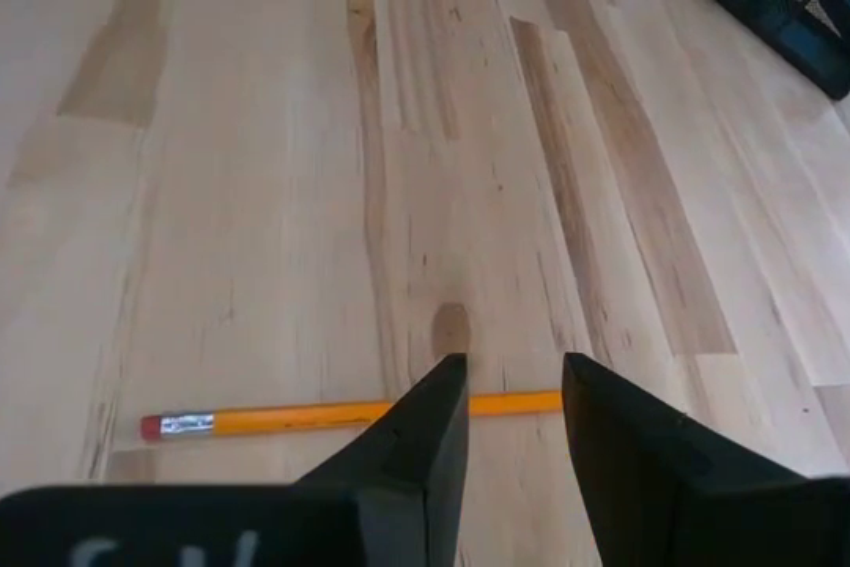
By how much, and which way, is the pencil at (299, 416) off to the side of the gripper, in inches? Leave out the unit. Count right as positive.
-3
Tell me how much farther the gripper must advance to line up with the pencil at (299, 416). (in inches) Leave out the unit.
2
